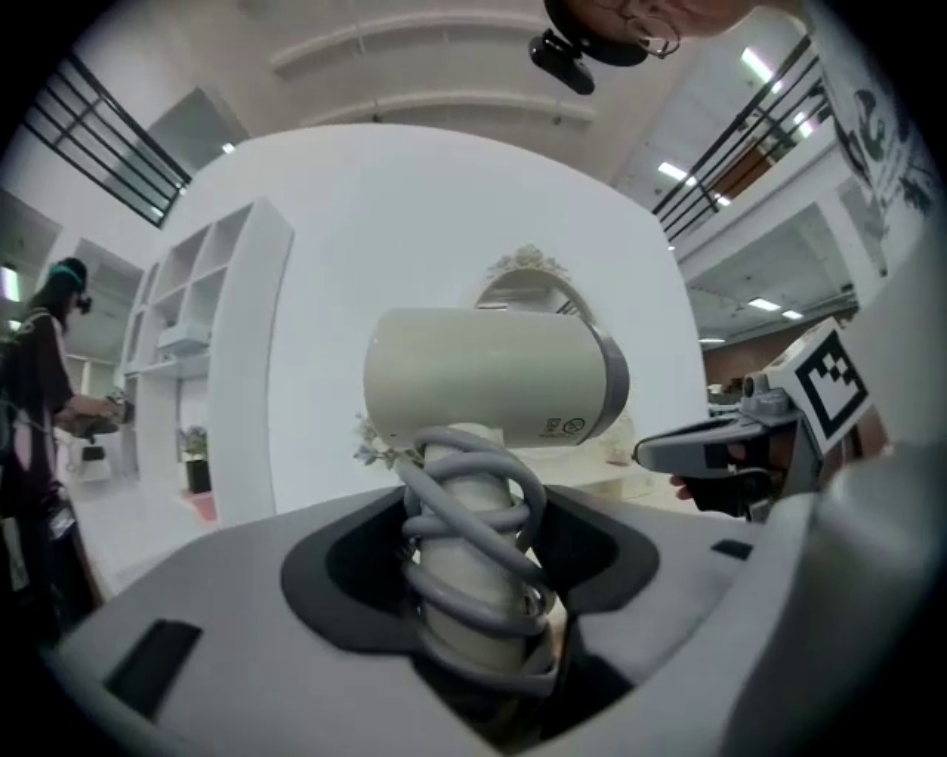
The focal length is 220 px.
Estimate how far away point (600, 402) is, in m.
0.100
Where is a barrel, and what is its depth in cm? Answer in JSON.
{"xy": [489, 382], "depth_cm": 9.4}
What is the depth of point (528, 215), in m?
0.783
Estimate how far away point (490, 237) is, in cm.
74.9
